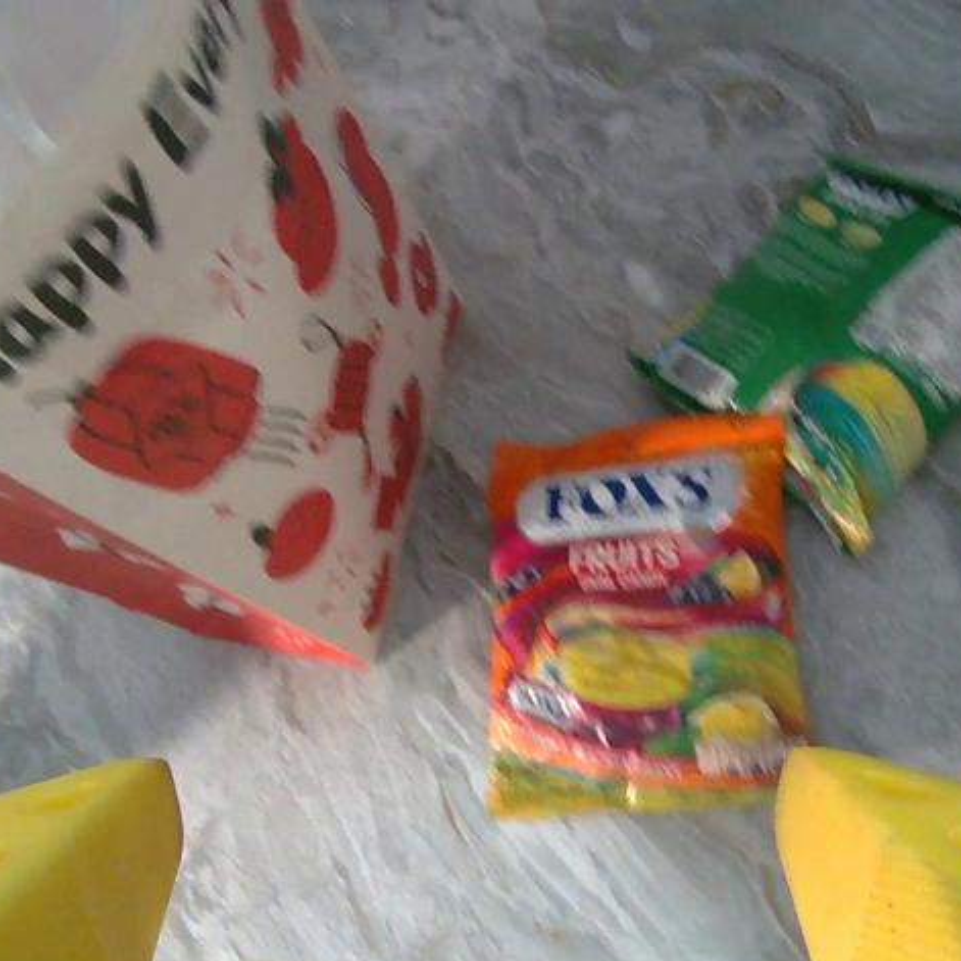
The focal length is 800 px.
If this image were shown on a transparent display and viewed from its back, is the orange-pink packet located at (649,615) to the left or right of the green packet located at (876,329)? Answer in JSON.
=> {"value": "right"}
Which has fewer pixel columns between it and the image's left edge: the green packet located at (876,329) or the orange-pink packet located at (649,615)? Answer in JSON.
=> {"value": "the orange-pink packet"}
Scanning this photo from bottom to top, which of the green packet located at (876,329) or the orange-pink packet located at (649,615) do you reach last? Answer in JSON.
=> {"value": "the green packet"}
